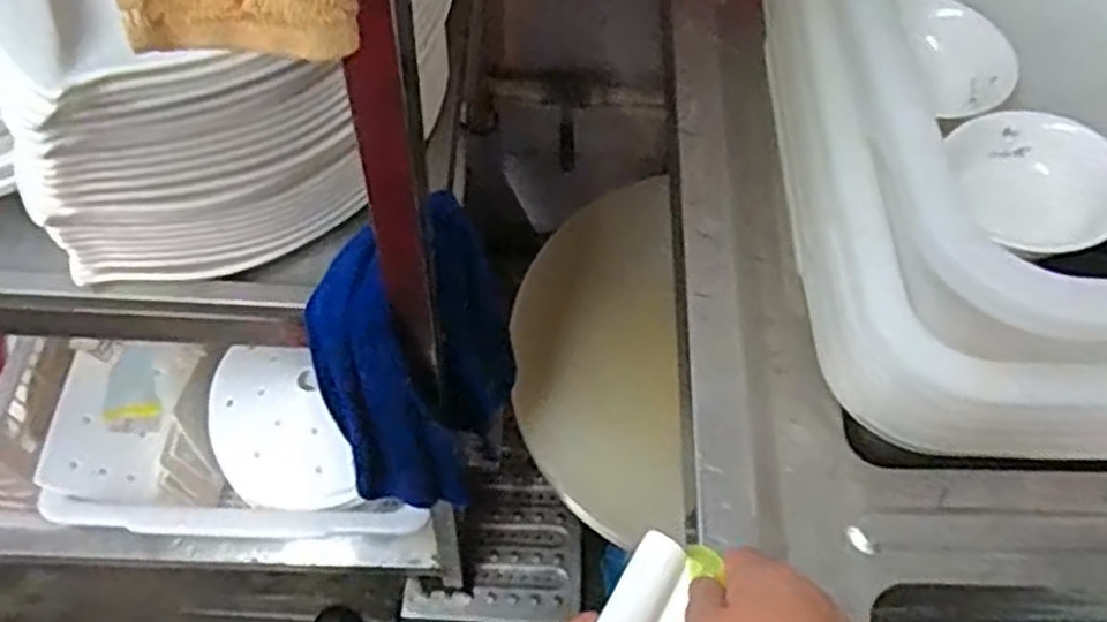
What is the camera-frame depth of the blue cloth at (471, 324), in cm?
69.2
